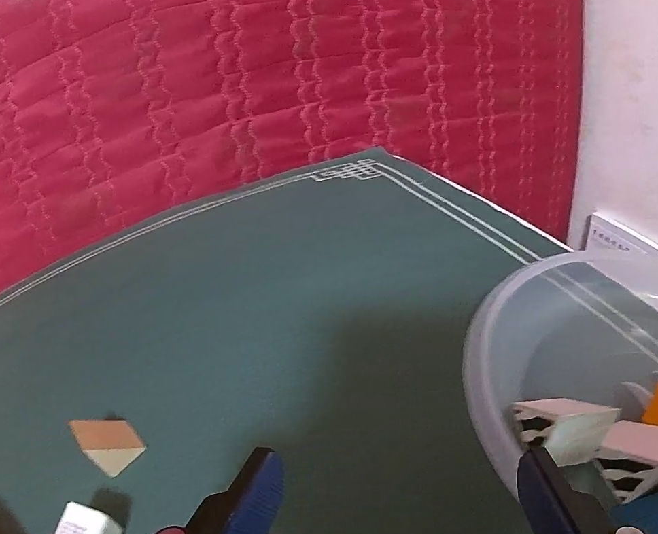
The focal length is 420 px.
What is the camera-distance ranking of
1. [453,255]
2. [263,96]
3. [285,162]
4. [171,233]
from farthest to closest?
1. [285,162]
2. [263,96]
3. [171,233]
4. [453,255]

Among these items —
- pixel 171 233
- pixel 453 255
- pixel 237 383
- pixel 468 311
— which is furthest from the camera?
pixel 171 233

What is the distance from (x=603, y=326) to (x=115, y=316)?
370 millimetres

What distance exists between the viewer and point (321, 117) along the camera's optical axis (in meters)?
0.567

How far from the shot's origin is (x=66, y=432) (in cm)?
22.3

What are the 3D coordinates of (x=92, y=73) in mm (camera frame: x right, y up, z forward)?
(-301, 251, 423)

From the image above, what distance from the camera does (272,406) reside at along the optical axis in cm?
21.7

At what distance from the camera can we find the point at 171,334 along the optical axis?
289 millimetres

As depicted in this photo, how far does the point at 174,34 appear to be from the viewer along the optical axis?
0.443 m

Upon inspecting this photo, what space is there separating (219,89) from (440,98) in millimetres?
334

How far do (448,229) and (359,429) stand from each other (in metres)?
0.215

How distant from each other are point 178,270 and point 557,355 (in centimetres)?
31.4

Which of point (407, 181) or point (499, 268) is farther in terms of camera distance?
point (407, 181)

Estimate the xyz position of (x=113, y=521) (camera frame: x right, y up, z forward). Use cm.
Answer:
(-10.9, -11.1, 15.3)

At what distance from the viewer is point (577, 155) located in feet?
2.589

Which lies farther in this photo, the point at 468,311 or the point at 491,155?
the point at 491,155

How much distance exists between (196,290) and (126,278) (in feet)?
0.321

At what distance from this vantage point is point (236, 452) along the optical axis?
0.638 ft

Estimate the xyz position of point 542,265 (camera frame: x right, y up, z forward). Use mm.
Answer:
(127, 4, 229)

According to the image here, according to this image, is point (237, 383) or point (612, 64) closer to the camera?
point (237, 383)

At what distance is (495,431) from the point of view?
142mm

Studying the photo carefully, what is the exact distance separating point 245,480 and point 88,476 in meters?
0.171

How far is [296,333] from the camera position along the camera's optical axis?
10.47 inches
